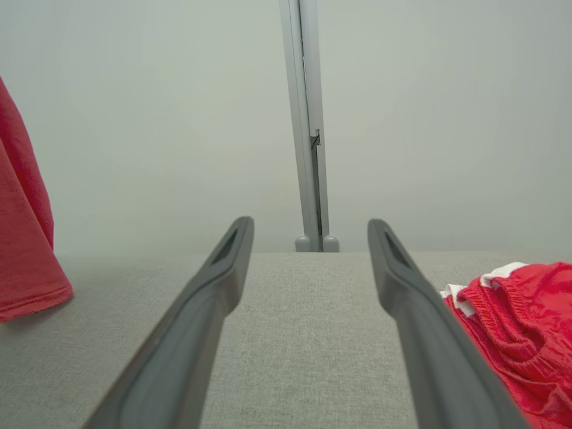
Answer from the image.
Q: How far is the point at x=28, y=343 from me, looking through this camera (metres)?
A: Roughly 0.323 m from the viewpoint.
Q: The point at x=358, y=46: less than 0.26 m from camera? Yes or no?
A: no
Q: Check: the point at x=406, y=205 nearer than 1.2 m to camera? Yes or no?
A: yes
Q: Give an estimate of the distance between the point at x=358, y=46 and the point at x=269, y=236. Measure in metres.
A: 0.473 m or so.
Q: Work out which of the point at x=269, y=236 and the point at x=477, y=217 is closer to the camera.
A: Looks like the point at x=477, y=217.
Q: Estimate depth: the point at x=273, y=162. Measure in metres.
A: Looks like 0.679 m.
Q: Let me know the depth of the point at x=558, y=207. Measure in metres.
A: It's roughly 0.563 m from the lens.
